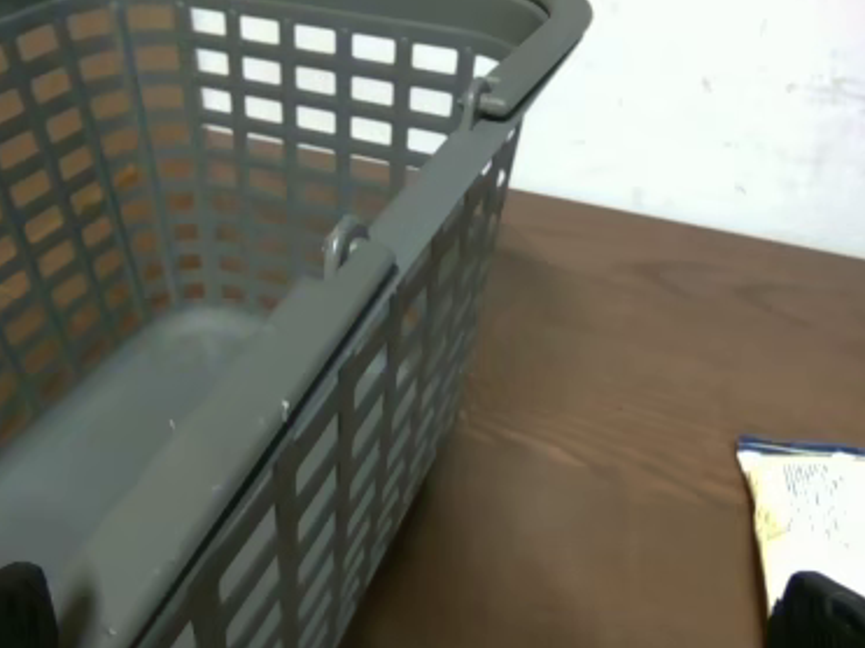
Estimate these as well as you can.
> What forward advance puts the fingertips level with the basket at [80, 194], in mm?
387 millimeters
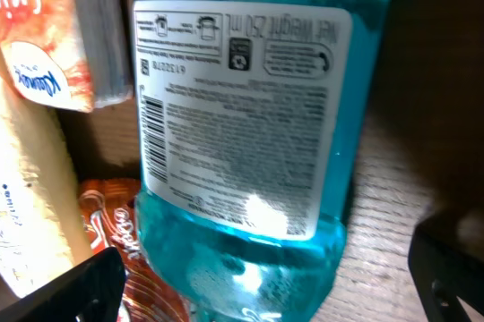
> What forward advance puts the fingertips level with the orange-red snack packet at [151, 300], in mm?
24 millimeters
